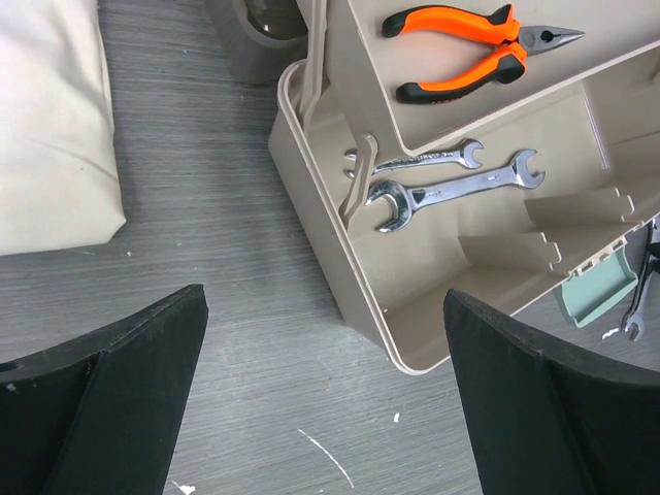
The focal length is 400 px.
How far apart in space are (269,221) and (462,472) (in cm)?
31.9

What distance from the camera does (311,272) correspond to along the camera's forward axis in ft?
1.163

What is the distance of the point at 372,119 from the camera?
0.210 m

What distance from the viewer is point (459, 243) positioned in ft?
1.345

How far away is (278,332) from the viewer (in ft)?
1.123

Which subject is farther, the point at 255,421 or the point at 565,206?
the point at 565,206

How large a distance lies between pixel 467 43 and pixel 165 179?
0.238 meters

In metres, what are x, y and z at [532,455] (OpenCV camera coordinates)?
(0.043, 0.044, 0.085)

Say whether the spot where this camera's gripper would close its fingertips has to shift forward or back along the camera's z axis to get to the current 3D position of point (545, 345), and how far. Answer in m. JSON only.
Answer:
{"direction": "back", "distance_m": 0.059}

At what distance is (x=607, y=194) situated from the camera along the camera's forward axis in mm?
359

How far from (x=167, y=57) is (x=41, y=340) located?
0.757ft

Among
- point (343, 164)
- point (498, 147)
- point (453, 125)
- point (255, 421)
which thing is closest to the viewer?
point (453, 125)

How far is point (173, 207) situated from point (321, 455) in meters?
0.245

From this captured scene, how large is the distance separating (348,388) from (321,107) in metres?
0.253

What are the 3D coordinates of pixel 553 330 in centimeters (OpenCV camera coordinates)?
(25.6, 9.3, 46.0)

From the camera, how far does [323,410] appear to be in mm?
354

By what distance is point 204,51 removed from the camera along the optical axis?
0.327 meters

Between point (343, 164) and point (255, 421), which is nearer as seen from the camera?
point (255, 421)

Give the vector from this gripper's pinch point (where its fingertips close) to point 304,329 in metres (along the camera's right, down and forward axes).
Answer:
(-0.020, 0.053, 0.201)

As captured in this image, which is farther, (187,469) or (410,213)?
(410,213)

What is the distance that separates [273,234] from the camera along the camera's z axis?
343 millimetres

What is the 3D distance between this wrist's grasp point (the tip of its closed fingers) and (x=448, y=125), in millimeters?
158

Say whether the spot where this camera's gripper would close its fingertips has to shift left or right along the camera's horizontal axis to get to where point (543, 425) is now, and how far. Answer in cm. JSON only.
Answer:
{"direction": "right", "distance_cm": 4.5}

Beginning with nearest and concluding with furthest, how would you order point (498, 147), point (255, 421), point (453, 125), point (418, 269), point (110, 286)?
1. point (453, 125)
2. point (110, 286)
3. point (255, 421)
4. point (418, 269)
5. point (498, 147)

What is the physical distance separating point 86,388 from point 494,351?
0.306 ft

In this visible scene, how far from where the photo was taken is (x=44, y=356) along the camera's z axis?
3.25 inches

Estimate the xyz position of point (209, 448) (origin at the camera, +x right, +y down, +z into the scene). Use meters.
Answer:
(-0.096, 0.158, 0.318)
